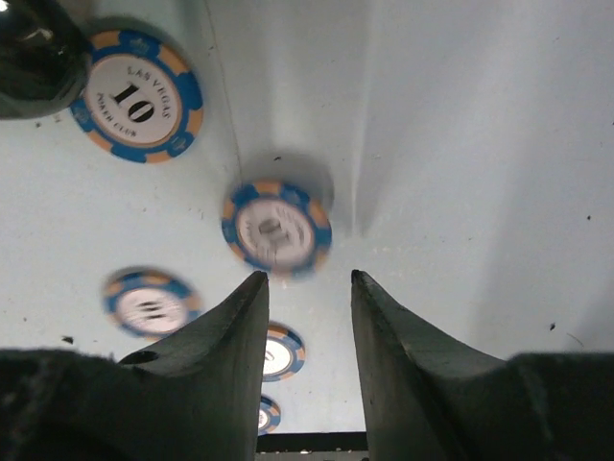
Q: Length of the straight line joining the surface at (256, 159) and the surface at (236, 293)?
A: Straight line: 4.5 cm.
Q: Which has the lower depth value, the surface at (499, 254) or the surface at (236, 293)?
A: The surface at (236, 293), by the look of it.
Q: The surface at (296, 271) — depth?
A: It's about 16.4 cm away.
